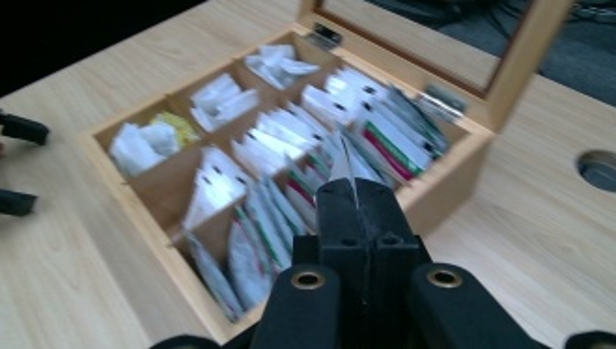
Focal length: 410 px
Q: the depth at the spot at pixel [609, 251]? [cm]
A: 29.8 cm
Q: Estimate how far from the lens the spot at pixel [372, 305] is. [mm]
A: 78 mm
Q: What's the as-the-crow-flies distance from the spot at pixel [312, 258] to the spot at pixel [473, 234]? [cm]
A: 26.7 cm
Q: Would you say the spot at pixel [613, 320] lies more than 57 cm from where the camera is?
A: No
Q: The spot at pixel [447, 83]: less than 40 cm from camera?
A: Yes
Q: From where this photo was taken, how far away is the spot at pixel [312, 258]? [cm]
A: 8.8 cm
